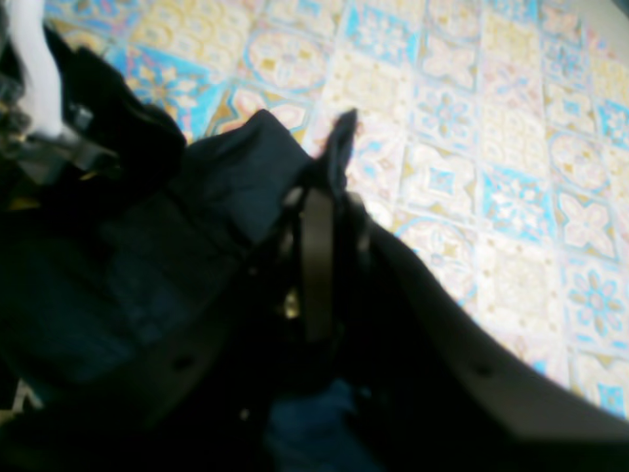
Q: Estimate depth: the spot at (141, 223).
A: Approximately 24.5 cm
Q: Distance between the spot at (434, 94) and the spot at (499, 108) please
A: Approximately 8.7 cm
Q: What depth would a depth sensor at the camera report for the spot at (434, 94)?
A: Approximately 38.6 cm
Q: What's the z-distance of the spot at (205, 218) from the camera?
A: Approximately 25.5 cm
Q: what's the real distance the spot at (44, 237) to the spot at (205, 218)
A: Approximately 9.3 cm
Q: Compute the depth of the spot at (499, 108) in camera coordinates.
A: Approximately 40.6 cm
